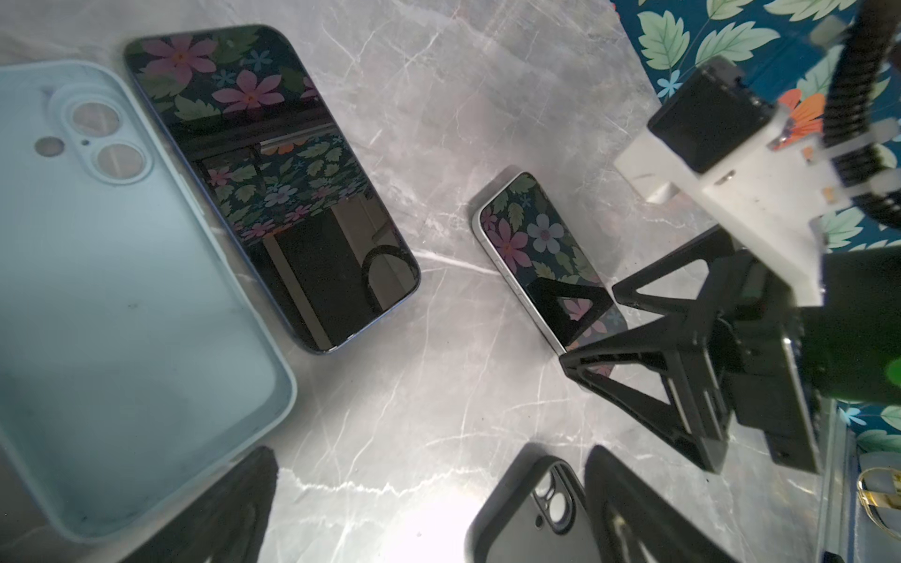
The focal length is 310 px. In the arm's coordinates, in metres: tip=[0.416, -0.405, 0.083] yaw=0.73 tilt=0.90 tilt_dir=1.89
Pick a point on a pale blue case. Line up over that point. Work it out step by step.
Pale blue case: at (122, 301)
Where the gripper would land: (369, 442)
Error right in the image ≈ -0.100 m
Error up in the image ≈ 0.050 m
Image right, in the arm's axes = (cos(yaw), sin(yaw)) = (cos(0.73), sin(0.73)) = (0.745, 0.667)
Image up, in the arm's axes = (-sin(yaw), cos(yaw)) = (-0.667, 0.745)
Move = error right × image right + error up × image up = -0.100 × (0.745, 0.667) + 0.050 × (-0.667, 0.745) = (-0.108, -0.029) m
Goal = tip + move = (0.416, -0.405) + (-0.108, -0.029) = (0.308, -0.434) m
Length of the move = √((-0.108)² + (-0.029)²) = 0.112 m
Lined up before moving (within 0.02 m)? 0.112 ≥ 0.02, so no
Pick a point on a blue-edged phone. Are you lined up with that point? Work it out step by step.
Blue-edged phone: at (272, 186)
Where the gripper would land: (369, 442)
Error right in the image ≈ -0.057 m
Error up in the image ≈ 0.106 m
Image right, in the arm's axes = (cos(yaw), sin(yaw)) = (cos(0.73), sin(0.73)) = (0.745, 0.667)
Image up, in the arm's axes = (-sin(yaw), cos(yaw)) = (-0.667, 0.745)
Move = error right × image right + error up × image up = -0.057 × (0.745, 0.667) + 0.106 × (-0.667, 0.745) = (-0.113, 0.041) m
Goal = tip + move = (0.416, -0.405) + (-0.113, 0.041) = (0.303, -0.364) m
Length of the move = √((-0.113)² + 0.041²) = 0.120 m
Lined up (within 0.02 m)? 0.120 ≥ 0.02, so no
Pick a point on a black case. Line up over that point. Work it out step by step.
Black case: at (531, 516)
Where the gripper would land: (369, 442)
Error right in the image ≈ 0.100 m
Error up in the image ≈ -0.043 m
Image right, in the arm's axes = (cos(yaw), sin(yaw)) = (cos(0.73), sin(0.73)) = (0.745, 0.667)
Image up, in the arm's axes = (-sin(yaw), cos(yaw)) = (-0.667, 0.745)
Move = error right × image right + error up × image up = 0.100 × (0.745, 0.667) + (-0.043) × (-0.667, 0.745) = (0.103, 0.035) m
Goal = tip + move = (0.416, -0.405) + (0.103, 0.035) = (0.519, -0.370) m
Length of the move = √(0.103² + 0.035²) = 0.109 m
Lined up before moving (within 0.02 m)? 0.109 ≥ 0.02, so no
